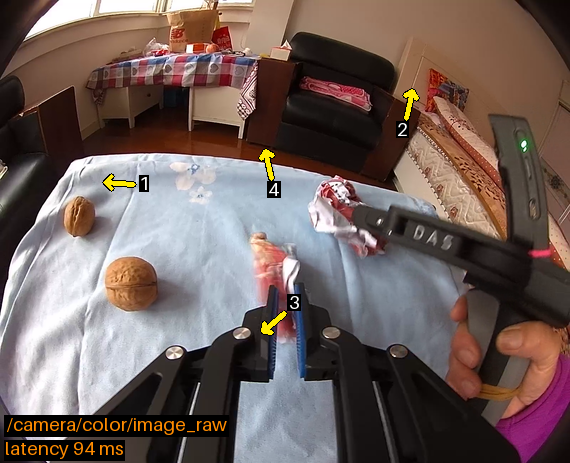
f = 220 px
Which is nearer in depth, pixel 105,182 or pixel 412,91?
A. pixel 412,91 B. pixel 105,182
B.
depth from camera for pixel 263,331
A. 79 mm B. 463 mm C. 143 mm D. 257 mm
A.
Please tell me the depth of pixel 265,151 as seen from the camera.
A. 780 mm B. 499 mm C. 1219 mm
C.
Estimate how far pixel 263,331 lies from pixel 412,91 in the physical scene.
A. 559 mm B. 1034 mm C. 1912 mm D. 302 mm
C.
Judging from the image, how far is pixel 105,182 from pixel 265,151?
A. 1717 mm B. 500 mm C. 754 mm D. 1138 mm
D.
